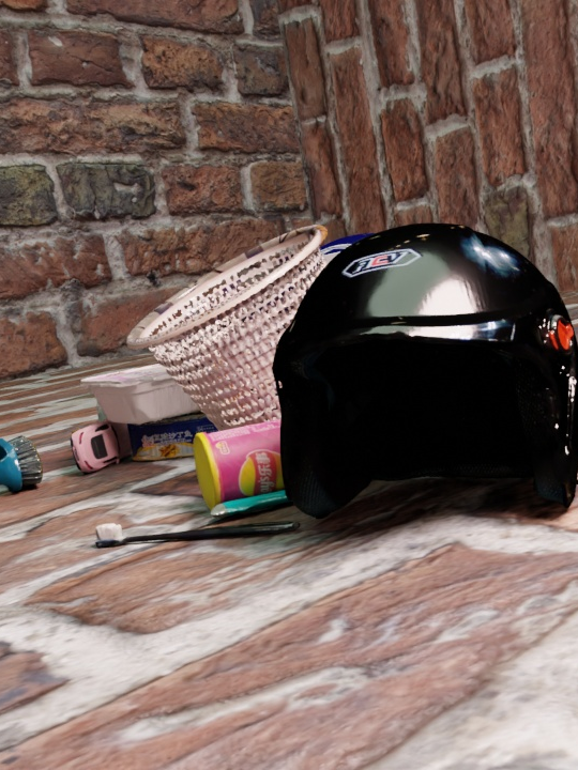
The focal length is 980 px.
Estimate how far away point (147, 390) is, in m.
1.166
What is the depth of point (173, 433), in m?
1.175
